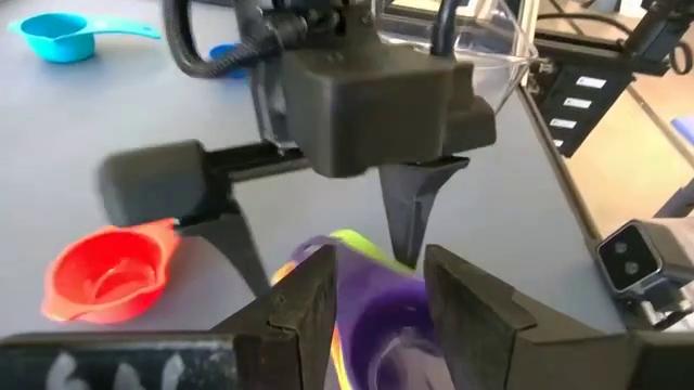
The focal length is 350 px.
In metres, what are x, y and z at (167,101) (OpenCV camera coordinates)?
(-0.195, -0.104, 0.373)

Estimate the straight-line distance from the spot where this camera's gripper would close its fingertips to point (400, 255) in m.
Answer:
0.108

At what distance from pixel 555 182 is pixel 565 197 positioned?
0.021 metres

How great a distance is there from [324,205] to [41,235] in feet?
0.686

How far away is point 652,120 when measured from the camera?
6.383 feet

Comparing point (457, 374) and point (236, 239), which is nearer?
point (457, 374)

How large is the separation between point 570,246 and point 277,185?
264mm

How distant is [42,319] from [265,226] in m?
0.148

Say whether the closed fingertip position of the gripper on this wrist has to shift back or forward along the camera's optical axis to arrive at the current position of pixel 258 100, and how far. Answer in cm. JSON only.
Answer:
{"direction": "forward", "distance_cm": 4.1}

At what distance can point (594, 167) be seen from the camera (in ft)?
5.244

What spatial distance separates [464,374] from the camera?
0.078 metres

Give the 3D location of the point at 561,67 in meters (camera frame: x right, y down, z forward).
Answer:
(0.365, -0.226, 0.601)

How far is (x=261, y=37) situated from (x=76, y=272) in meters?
0.193

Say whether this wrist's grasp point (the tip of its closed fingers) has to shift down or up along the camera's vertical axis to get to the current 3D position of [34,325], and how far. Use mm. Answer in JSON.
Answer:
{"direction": "down", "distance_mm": 59}

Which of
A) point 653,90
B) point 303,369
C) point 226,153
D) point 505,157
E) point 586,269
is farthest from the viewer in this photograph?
point 653,90

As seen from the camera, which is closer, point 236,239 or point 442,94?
point 442,94

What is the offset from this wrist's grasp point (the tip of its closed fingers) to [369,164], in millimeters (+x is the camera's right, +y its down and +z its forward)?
(-4, -30, 4)

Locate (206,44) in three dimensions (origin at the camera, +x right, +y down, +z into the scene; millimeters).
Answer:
(-190, -203, 462)

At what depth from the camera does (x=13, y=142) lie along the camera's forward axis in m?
0.307

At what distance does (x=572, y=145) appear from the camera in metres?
0.719

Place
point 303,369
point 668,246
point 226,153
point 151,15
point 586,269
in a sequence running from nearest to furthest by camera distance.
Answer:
1. point 303,369
2. point 226,153
3. point 668,246
4. point 586,269
5. point 151,15

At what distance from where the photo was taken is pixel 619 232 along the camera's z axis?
268mm

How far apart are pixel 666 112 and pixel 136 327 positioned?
2.740m

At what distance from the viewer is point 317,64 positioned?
11.0 cm

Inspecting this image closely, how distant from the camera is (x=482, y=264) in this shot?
28.2 centimetres

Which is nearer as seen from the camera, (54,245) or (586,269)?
(54,245)

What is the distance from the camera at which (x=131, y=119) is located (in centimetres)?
34.6
